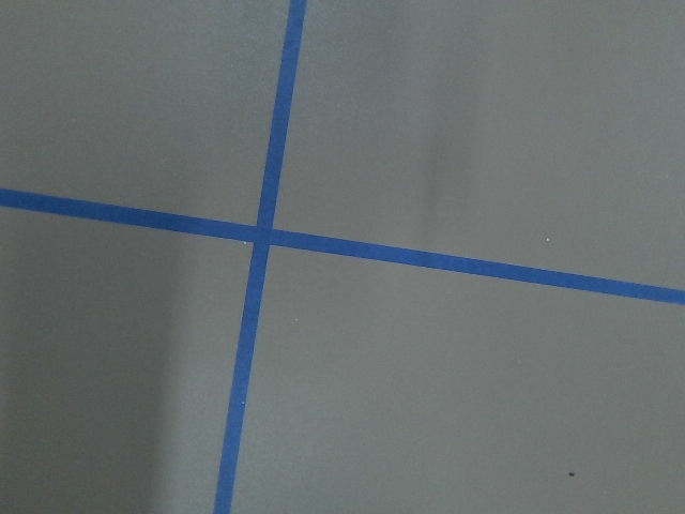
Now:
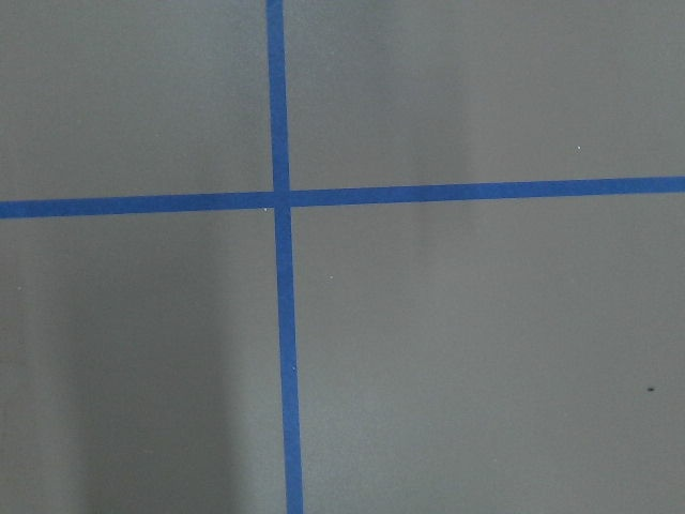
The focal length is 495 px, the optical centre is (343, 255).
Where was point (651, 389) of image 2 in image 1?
[572, 474]
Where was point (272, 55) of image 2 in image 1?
[280, 95]
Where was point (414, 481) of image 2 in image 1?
out of view
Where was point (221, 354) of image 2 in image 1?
[172, 377]
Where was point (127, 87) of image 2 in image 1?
[130, 96]
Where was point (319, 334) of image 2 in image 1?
[274, 372]
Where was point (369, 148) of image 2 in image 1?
[356, 202]
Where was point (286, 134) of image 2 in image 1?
[279, 173]
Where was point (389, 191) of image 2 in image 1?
[367, 246]
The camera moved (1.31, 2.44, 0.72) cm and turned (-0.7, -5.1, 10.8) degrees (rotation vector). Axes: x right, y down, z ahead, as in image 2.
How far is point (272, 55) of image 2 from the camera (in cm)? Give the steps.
Same point in image 1: (280, 95)
Lens distortion: small
Without the rotation = (280, 95) rotated by (0.7, 5.1, -10.8) degrees = (295, 100)
Disparity in y = 100 − 55 = 45 px
Pixels from centre = 100 − 255 = -155 px
Depth = (focal length × move down − pixels from centre × move ahead) ÷ disparity = (495 × 2.44 − (-155) × 0.72) ÷ 45 = (1207.8 − (-111.6)) ÷ 45 = 1319.4 ÷ 45 = 29.3 cm
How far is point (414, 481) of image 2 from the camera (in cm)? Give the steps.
Same point in image 1: out of view, so can't triangulate
Depth by eye ≈ 30.6 cm
